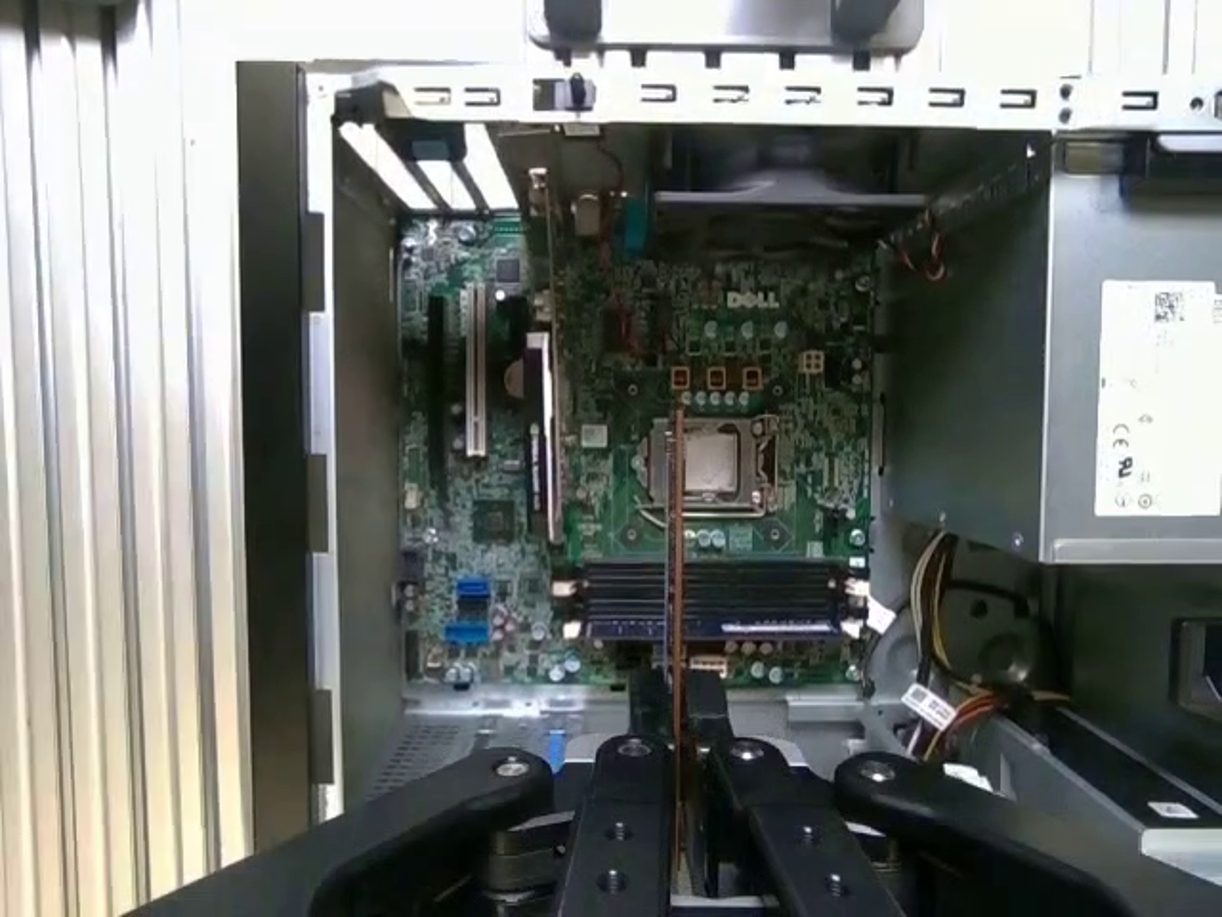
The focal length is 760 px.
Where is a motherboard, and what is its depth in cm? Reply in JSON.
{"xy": [554, 352], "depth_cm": 32.1}
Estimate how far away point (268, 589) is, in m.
0.239
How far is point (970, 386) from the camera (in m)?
0.303
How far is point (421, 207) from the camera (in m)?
0.383
